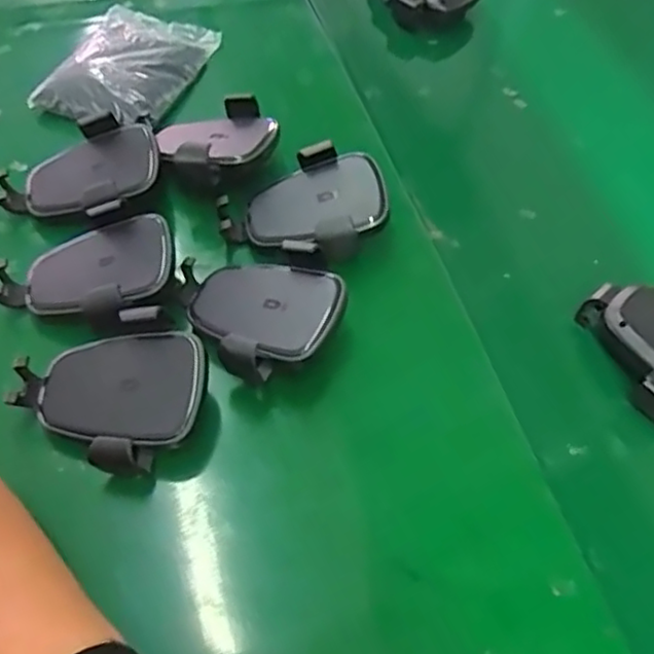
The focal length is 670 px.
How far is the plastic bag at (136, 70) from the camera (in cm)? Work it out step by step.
Edges: (28, 105), (221, 36)
Actual size: about 18.1 cm
Size in pixels = sqrt((221 - 28)^2 + (105 - 36)^2) = 205 px
Depth = focal length * actual size / size in pixels = 670 * 18.1 / 205 = 59.2 cm
